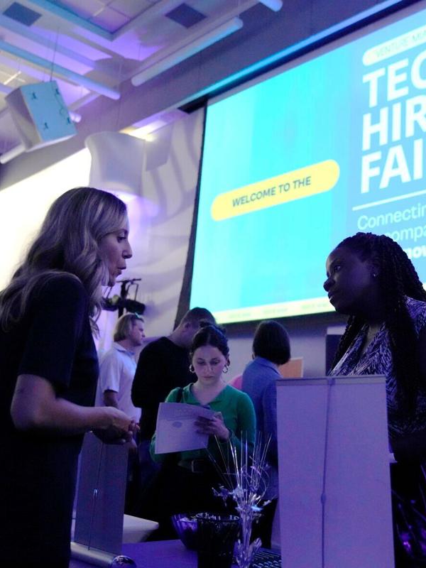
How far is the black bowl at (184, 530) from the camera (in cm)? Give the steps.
Edges: (187, 514), (187, 548)
Actual size ≈ 6.7 cm
Size in the image = 548 - 514 = 34 px
Focal length ≈ 650 px
Depth = focal length × actual size / size in the image = 650 × 6.7 / 34 = 128.1 cm
